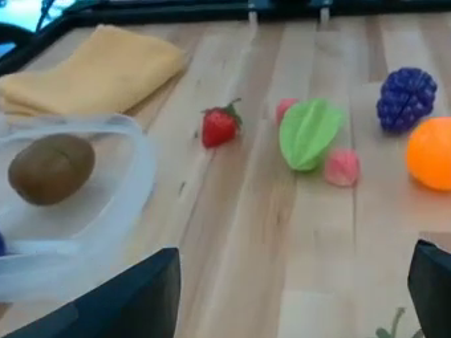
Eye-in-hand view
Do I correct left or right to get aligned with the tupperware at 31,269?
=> Relative to the end effector, the tupperware at 31,269 falls on the left.
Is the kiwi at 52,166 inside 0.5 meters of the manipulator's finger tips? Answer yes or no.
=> Yes.
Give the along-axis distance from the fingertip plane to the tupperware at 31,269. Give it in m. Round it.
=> The gripper's remaining advance to be level with the tupperware at 31,269 is 0.11 meters.
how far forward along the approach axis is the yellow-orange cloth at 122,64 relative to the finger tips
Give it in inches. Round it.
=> The gripper's remaining advance to be level with the yellow-orange cloth at 122,64 is 16 inches.
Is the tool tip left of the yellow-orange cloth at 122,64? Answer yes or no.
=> No.
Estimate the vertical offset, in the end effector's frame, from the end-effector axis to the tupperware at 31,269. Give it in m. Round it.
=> For the arm to point straight at the tupperware at 31,269, its up/down shift in the end effector's frame is 0.07 meters down.
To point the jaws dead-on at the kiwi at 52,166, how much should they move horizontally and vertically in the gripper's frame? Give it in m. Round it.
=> The sideways and vertical offset from the gripper's axis to the kiwi at 52,166 is 0.16 meters left and 0.04 meters down.
